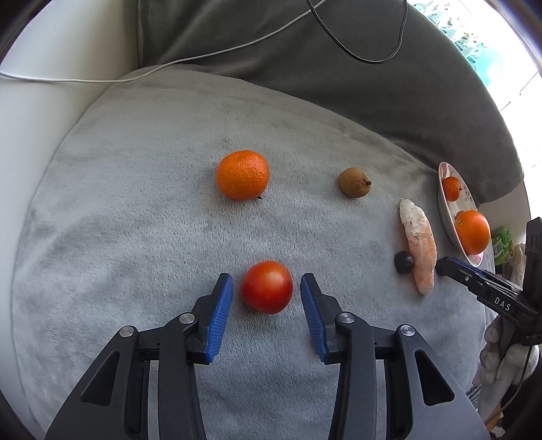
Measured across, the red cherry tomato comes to 0.030 m.
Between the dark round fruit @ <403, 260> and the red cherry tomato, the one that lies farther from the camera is the dark round fruit.
